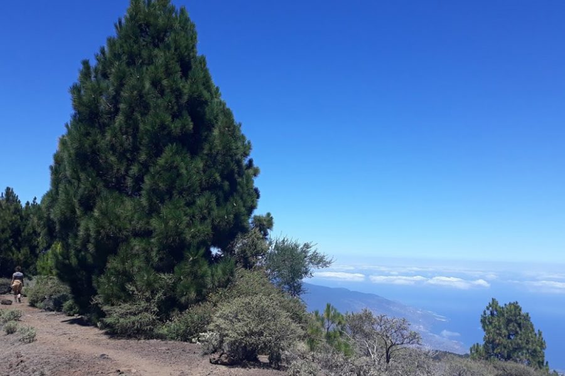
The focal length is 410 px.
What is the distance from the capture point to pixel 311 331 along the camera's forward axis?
35.3 feet

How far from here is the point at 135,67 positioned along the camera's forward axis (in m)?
12.3

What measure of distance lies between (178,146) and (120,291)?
4310 millimetres

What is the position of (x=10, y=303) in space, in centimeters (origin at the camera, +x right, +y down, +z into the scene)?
(-1219, 520, 1838)

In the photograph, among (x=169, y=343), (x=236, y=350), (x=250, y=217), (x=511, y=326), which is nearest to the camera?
(x=236, y=350)

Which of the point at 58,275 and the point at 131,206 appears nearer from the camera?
the point at 131,206

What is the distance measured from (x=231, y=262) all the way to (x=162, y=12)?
26.5 feet

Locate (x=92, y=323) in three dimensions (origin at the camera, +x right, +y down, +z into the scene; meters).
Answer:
(-6.03, 4.29, 12.98)

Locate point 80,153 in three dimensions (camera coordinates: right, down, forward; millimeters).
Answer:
(-6003, -1014, 12133)

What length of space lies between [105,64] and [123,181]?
3.84 meters

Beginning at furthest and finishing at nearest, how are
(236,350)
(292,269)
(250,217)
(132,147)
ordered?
(292,269) > (250,217) > (132,147) > (236,350)

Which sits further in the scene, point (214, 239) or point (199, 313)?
point (214, 239)

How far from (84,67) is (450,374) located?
13296 mm

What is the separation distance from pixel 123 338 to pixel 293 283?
991 centimetres

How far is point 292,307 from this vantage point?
1195 cm

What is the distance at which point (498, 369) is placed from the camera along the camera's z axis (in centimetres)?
2128

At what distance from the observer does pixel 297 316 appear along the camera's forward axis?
11797 mm

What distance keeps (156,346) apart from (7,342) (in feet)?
12.0

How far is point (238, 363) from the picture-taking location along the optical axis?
8172 millimetres

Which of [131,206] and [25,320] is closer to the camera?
[131,206]

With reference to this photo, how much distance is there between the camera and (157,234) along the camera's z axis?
11008 mm

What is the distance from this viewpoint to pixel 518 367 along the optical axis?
2153cm

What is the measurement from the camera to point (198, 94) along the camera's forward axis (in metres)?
12.1
